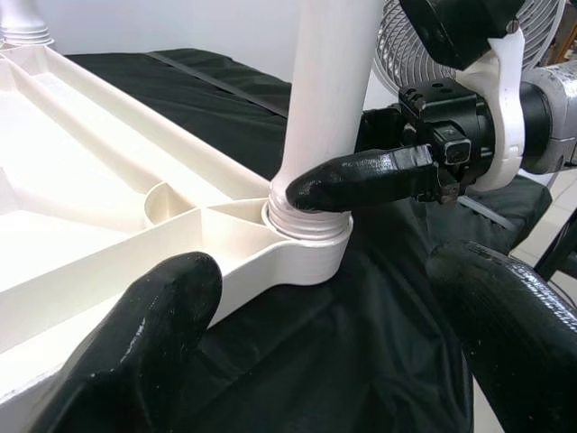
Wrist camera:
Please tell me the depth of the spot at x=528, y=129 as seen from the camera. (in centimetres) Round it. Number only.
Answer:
17
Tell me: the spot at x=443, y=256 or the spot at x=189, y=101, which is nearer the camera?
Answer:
spot at x=443, y=256
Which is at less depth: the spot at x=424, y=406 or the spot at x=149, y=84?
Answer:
spot at x=424, y=406
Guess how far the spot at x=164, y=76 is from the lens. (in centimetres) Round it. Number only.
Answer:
44
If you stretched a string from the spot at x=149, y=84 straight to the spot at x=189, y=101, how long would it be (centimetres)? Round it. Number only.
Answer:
7
